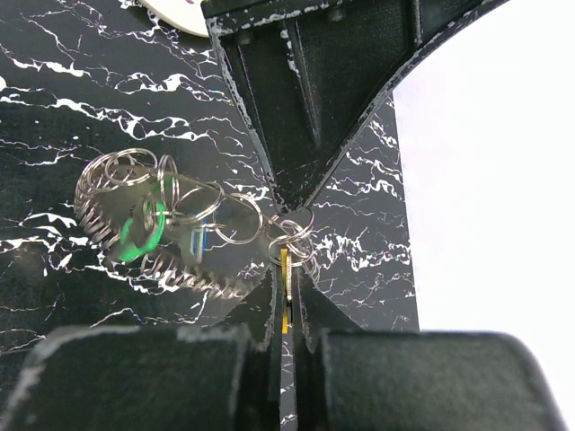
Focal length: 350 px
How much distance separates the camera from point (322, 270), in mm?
It's about 525mm away.
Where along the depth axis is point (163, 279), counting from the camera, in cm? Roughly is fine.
Roughly 35cm.
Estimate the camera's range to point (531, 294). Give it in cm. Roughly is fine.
Depth: 58cm.
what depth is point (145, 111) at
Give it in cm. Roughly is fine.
37cm, roughly.
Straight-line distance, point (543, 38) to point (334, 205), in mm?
They're about 460mm apart.
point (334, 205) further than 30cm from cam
yes
